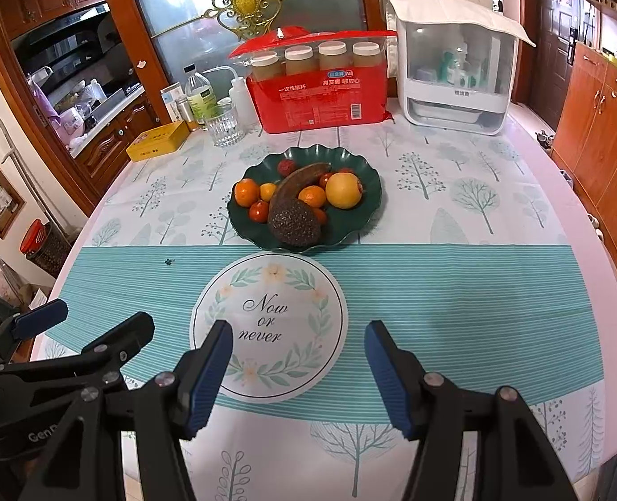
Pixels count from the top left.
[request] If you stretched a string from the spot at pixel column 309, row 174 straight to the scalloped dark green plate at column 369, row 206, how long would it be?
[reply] Approximately 0.109 meters.
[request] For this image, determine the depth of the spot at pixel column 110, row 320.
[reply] About 0.351 meters from the camera.
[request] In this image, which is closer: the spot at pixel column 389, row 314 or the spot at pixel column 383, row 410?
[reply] The spot at pixel column 383, row 410 is the nearer one.
